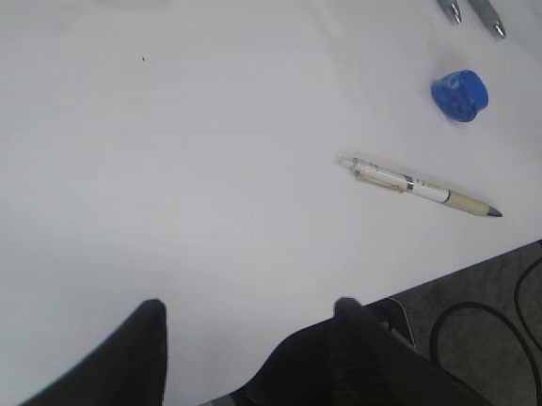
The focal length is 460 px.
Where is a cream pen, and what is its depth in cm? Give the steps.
Pixel: (421, 186)
Opposite edges: (338, 162), (501, 216)
Span in the image = √((501 - 338)² + (216 - 162)²) = 172 px
Actual span ≈ 14.7 cm
Distance from the camera = focal length × actual span / span in the image = 460 × 14.7 / 172 = 39.3 cm
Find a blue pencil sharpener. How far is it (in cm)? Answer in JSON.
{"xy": [460, 95], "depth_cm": 36.8}
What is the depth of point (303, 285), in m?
0.356
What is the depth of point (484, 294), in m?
1.218
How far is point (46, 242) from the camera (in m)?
0.317
